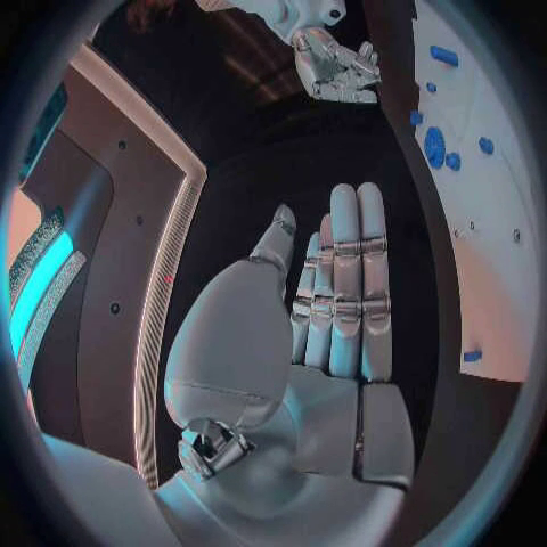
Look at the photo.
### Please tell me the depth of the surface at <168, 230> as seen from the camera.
1.28 m.

